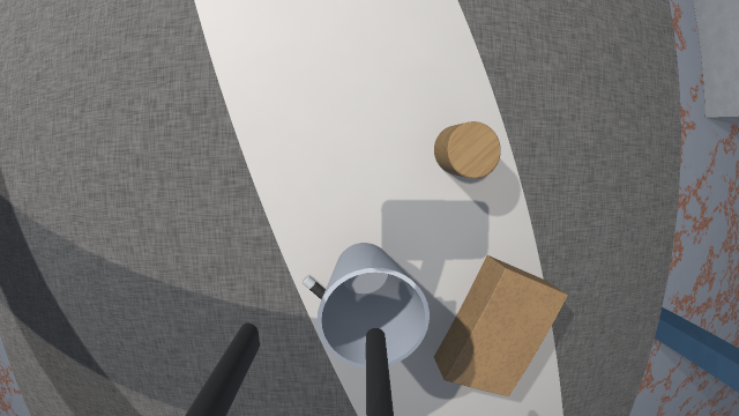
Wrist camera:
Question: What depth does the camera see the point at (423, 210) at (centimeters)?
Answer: It's about 34.4cm away.

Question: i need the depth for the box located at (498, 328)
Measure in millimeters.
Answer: I'd say 318mm.

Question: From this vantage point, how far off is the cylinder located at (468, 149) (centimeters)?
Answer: The cylinder located at (468, 149) sits about 29.1cm away.

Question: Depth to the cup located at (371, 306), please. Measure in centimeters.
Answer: Somewhere near 32.2cm.

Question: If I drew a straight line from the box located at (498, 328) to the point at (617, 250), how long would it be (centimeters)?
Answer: Around 18.9cm.

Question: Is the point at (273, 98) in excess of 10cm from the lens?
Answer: Yes.

